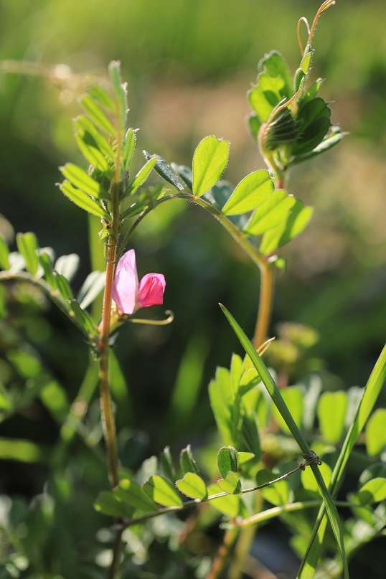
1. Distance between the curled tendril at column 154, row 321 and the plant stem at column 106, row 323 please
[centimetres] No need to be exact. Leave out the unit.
2
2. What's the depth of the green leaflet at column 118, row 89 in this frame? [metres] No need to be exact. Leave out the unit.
0.21
